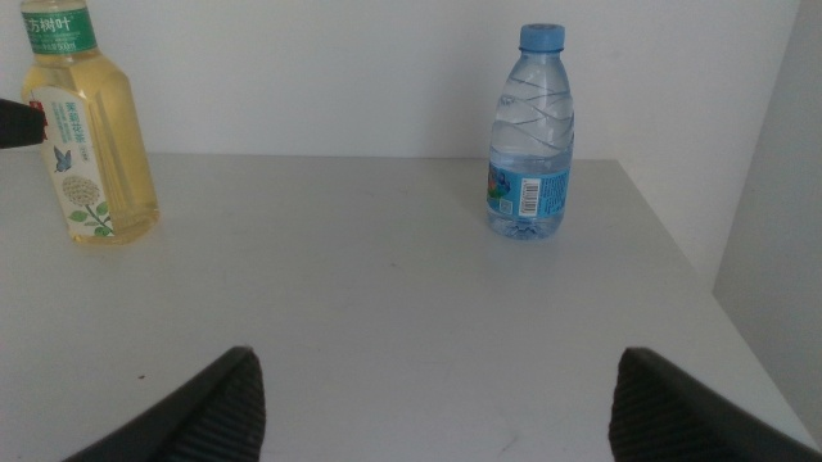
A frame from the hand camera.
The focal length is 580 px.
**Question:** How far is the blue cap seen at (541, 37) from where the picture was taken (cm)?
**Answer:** 41.5 cm.

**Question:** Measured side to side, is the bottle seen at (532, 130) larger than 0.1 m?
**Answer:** Nope.

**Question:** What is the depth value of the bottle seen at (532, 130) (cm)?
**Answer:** 44.0 cm.

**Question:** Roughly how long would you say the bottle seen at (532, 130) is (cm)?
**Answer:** 16.7 cm.

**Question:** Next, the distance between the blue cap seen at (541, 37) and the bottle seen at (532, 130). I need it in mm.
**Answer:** 66 mm.

